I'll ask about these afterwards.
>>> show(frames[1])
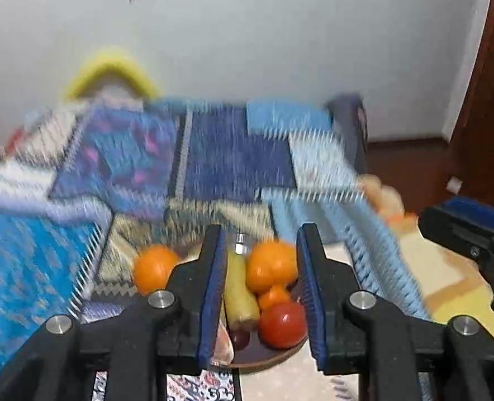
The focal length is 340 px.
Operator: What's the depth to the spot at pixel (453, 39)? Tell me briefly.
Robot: Maybe 1.65 meters.
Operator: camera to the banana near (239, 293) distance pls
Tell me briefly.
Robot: Somewhere near 0.36 meters.
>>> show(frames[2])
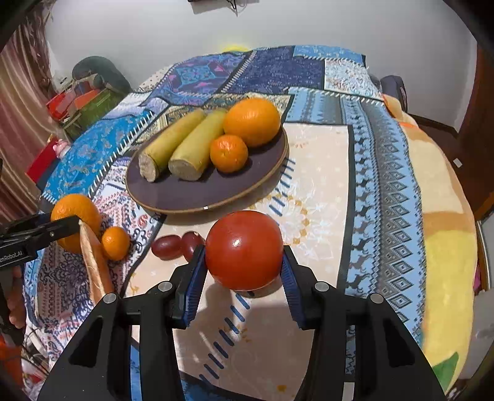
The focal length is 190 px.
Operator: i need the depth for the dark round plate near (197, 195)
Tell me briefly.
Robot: 0.18 meters from the camera.
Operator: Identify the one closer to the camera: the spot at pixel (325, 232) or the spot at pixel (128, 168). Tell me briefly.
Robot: The spot at pixel (325, 232) is closest.
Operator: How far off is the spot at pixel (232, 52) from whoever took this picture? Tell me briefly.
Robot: It's about 0.44 meters away.
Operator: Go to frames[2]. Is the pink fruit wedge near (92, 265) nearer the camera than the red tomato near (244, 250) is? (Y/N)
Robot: N
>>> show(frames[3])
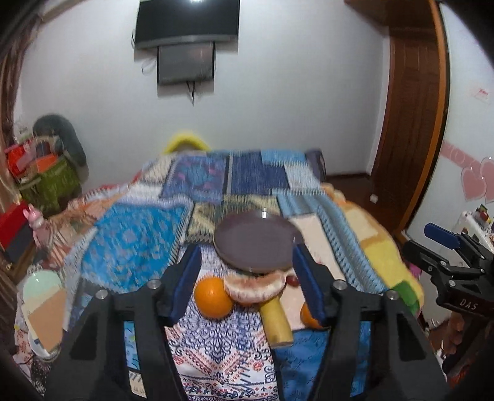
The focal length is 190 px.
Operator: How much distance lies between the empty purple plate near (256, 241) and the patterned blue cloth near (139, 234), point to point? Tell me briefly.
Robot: It's about 0.26 meters.
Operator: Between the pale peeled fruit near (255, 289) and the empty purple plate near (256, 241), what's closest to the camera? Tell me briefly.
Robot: The pale peeled fruit is closest.
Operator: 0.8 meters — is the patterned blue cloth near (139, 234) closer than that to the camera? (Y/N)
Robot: Y
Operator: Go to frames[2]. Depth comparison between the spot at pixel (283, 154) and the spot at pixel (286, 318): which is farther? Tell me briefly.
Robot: The spot at pixel (283, 154), I'd say.
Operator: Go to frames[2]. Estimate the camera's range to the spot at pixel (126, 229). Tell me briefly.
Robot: The spot at pixel (126, 229) sits about 0.18 meters away.
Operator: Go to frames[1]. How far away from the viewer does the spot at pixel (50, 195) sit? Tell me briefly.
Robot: Depth: 0.46 meters.
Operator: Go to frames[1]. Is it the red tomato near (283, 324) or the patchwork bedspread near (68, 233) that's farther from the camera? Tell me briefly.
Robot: The patchwork bedspread is further away.
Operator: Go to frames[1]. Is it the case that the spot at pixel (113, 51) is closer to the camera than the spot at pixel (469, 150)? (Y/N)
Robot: Y
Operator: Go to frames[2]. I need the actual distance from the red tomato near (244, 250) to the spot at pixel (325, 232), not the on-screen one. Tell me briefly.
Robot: Around 0.08 meters, point to point.
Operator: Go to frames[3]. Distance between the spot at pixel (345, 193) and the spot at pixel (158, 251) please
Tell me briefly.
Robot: That's roughly 1.87 meters.
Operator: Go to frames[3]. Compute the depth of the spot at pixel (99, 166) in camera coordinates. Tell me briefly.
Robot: I'd say 1.20 meters.
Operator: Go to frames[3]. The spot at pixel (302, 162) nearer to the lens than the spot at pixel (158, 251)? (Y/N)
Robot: N
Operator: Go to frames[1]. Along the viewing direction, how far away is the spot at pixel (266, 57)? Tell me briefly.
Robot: I'd say 1.41 meters.
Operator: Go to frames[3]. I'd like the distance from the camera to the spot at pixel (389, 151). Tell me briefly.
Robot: That's 1.65 meters.
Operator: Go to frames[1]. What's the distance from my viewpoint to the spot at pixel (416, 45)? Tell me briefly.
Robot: Around 1.60 meters.
